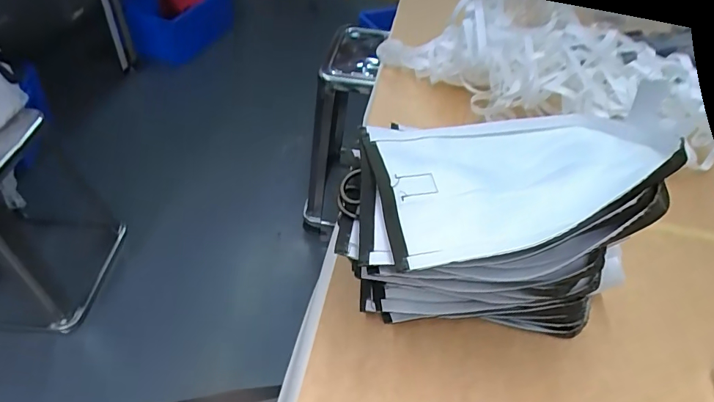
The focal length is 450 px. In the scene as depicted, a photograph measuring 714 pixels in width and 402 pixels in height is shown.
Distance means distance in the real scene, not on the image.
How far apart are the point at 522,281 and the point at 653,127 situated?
0.132m

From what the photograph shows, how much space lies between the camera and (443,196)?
286mm

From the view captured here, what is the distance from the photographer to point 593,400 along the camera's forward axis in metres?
0.322

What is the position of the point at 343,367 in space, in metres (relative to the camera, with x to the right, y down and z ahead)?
(-0.010, 0.119, 0.321)

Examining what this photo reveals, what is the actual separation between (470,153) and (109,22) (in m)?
1.547

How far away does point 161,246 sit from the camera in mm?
1517

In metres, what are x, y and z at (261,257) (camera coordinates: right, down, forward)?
(-0.293, 0.174, 1.368)

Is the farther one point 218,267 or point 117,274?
point 218,267

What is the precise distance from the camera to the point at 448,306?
12.73 inches

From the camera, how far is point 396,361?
33.2cm

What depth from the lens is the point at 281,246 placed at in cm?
136.3

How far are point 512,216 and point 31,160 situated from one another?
1.403 meters

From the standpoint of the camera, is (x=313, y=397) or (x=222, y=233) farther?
(x=222, y=233)

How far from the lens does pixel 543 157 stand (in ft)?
1.019

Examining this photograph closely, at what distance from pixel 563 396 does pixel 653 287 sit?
0.144 meters

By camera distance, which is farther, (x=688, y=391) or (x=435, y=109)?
(x=435, y=109)

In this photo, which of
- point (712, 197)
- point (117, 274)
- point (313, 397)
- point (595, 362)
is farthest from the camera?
point (117, 274)

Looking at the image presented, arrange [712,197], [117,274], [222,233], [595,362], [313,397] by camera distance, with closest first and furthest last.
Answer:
1. [313,397]
2. [595,362]
3. [712,197]
4. [117,274]
5. [222,233]

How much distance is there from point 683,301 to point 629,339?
76 millimetres

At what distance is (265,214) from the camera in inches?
54.04

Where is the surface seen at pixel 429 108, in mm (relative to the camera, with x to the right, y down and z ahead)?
(99, -125, 608)

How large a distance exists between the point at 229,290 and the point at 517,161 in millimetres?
1241

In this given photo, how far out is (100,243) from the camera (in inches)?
49.48
